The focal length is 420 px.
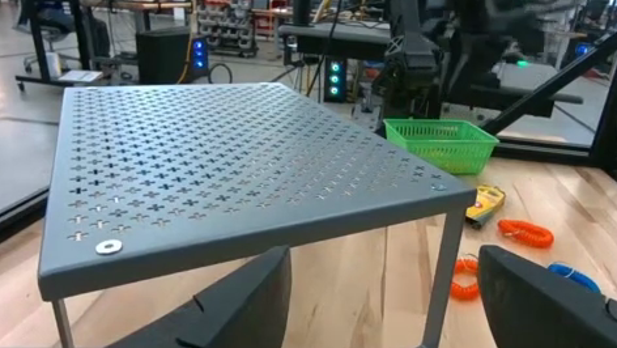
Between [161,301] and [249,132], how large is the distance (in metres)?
0.16

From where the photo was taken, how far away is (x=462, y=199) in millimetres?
230

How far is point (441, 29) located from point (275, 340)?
0.58 metres

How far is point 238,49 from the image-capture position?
14.561ft

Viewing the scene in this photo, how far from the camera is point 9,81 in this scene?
4158mm

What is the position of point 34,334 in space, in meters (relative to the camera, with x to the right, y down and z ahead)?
(-0.195, 0.115, 0.316)

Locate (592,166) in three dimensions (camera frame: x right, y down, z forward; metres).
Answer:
(0.489, -0.013, 0.682)

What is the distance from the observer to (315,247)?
0.42m

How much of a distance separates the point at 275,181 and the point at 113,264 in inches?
3.63

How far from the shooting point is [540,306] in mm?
74

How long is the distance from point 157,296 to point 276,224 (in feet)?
0.70

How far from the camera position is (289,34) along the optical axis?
114.4cm

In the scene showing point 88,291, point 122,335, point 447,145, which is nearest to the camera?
point 88,291

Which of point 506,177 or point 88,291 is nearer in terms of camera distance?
point 88,291

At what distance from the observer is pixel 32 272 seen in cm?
38.2

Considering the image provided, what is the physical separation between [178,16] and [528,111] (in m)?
4.25

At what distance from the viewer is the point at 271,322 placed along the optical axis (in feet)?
0.28

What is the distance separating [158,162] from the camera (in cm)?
24.4

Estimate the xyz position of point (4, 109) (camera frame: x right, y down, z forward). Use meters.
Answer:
(-2.311, -0.491, 3.460)

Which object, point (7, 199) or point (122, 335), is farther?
point (7, 199)

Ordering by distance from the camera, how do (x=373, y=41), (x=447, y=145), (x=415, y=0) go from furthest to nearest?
(x=373, y=41)
(x=415, y=0)
(x=447, y=145)

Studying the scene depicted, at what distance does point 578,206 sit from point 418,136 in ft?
0.86

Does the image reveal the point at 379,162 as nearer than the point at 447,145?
Yes
